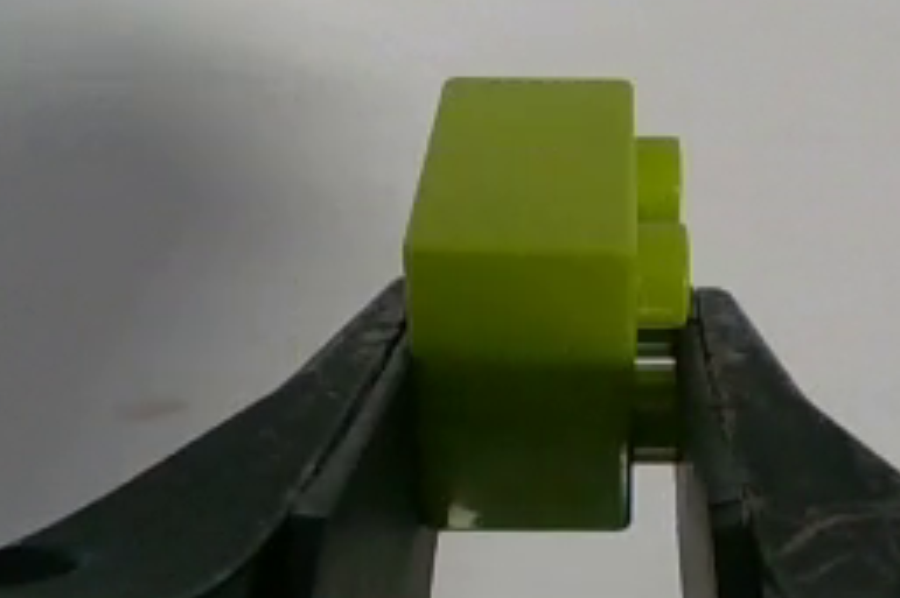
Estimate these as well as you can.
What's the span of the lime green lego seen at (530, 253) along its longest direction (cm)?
4.3
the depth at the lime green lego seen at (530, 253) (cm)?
11.4
